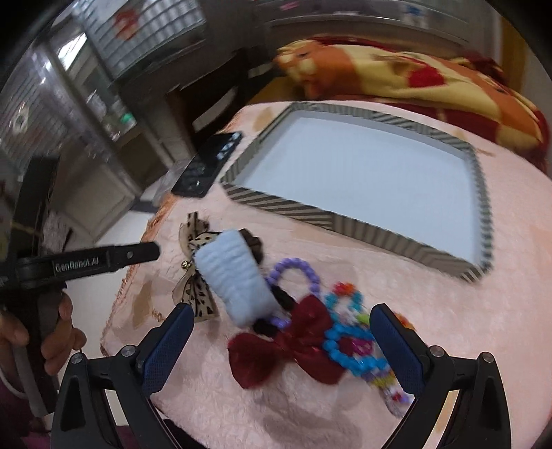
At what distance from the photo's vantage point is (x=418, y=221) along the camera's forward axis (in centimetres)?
20.6

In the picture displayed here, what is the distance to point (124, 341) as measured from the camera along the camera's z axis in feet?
0.697

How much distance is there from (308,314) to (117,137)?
207.8 centimetres

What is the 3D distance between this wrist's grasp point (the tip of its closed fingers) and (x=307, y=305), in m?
0.041

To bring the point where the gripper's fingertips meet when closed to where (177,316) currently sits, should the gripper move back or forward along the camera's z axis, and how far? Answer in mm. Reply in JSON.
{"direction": "back", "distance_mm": 39}

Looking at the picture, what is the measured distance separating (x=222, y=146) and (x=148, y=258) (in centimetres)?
25.8

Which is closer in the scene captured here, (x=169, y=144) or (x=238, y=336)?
(x=238, y=336)

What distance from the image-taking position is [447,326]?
0.486ft

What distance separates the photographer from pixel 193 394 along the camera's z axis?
169mm

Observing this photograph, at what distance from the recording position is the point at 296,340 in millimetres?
161

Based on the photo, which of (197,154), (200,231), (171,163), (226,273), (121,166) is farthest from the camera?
(121,166)

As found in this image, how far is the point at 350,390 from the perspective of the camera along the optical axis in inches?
5.81

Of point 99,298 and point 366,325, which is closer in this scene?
point 366,325

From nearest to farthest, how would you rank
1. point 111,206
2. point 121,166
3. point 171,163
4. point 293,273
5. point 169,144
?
point 293,273, point 169,144, point 171,163, point 121,166, point 111,206

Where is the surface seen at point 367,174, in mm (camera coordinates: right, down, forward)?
(117, -92, 252)

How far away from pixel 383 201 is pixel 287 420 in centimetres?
25.5

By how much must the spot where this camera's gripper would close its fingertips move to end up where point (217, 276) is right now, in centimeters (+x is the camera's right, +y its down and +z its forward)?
(-5.2, -1.0, 4.4)

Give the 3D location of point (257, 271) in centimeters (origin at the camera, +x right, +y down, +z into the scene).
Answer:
(-1.7, 2.3, 17.7)

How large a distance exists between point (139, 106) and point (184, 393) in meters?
1.246

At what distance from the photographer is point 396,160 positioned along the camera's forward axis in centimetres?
25.4

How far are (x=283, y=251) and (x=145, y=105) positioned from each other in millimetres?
1134

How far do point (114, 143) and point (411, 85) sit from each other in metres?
2.044

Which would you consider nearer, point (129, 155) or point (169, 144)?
point (169, 144)

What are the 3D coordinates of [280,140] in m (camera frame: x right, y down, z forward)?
(0.004, -0.174, 0.324)

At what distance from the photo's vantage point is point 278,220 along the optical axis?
249 millimetres

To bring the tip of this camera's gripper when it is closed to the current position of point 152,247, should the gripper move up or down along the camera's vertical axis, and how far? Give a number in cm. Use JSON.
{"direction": "up", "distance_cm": 3.4}

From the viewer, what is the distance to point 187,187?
0.311 m
